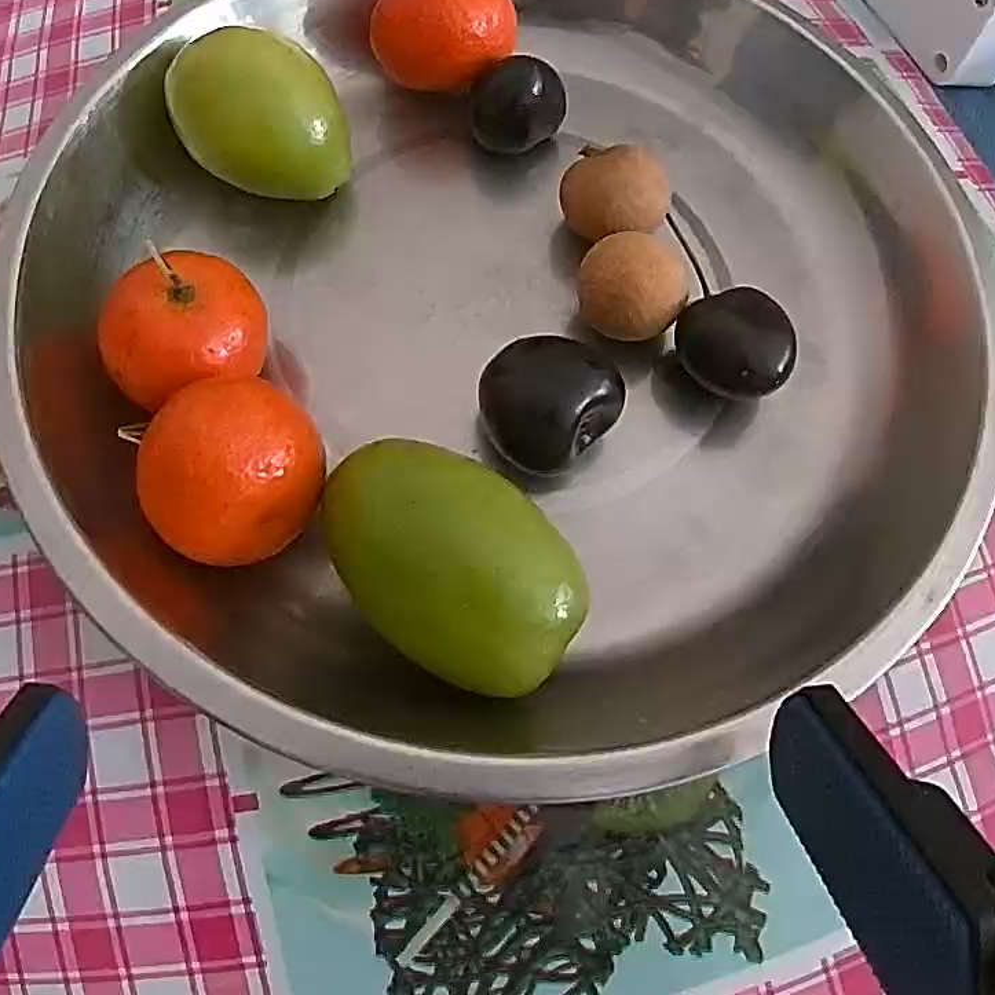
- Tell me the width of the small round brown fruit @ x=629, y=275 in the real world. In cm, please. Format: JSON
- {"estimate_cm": 2.5}
